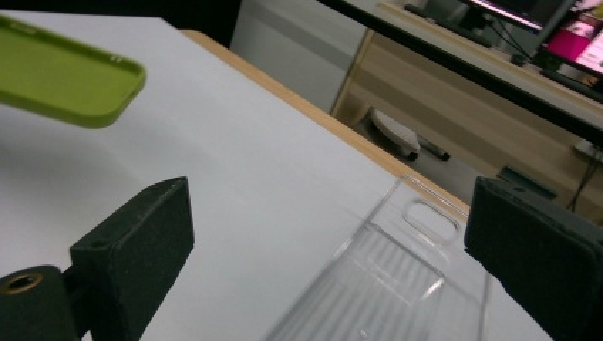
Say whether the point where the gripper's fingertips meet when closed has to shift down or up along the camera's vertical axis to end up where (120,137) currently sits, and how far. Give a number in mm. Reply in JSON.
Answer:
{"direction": "up", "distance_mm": 40}

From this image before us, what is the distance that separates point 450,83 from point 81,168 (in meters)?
1.349

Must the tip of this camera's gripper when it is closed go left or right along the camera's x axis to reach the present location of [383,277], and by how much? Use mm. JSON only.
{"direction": "right", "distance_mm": 68}

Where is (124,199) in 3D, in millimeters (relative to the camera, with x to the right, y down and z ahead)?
(-148, 25, 259)

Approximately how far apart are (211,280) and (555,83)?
147.6cm

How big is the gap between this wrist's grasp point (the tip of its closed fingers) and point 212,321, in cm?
15.1

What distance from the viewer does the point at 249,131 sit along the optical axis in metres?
0.408

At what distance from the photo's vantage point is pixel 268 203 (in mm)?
314

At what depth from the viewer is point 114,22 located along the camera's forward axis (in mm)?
529

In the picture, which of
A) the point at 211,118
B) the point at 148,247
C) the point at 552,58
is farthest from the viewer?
the point at 552,58

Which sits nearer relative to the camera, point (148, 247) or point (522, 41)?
point (148, 247)

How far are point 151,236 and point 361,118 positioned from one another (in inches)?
82.67

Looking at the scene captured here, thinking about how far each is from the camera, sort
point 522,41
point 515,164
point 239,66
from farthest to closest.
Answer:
point 522,41 → point 515,164 → point 239,66

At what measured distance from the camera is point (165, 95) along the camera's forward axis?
1.327ft

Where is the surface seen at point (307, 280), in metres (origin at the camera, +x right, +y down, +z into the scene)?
(0.006, 0.093, 0.259)

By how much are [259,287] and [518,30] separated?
203.1cm

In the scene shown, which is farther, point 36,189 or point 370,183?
point 370,183

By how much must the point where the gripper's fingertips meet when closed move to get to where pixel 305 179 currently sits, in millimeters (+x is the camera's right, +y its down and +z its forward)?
(-4, 5, 255)

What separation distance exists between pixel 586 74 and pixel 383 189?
1581 millimetres

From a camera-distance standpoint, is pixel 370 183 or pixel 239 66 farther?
pixel 239 66

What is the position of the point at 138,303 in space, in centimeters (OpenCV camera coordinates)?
(-3.5, 2.9, 6.6)

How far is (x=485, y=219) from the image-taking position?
8.6 centimetres

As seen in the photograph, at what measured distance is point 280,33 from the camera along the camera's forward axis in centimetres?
161.8

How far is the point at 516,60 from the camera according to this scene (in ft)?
3.917

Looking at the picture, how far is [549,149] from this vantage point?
1.168 metres

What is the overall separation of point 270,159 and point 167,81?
7.81 inches

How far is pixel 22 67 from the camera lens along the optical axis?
0.698ft
